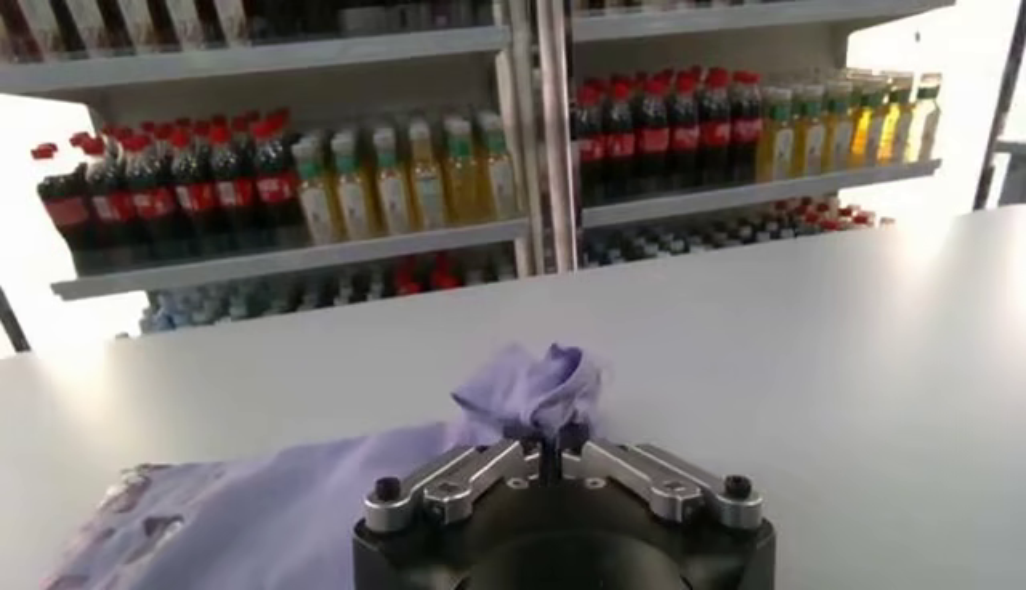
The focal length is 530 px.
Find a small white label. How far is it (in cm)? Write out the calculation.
Pixel: (311, 198)
Edges: (311, 186), (323, 243)
Apparent size = sqrt((323 - 311)^2 + (243 - 186)^2) = 58 px
Real size: about 10.8 cm
Depth = focal length * real size / apparent size = 530 * 10.8 / 58 = 98.7 cm
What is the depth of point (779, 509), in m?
0.25
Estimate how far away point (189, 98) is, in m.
1.21
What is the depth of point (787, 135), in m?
1.13
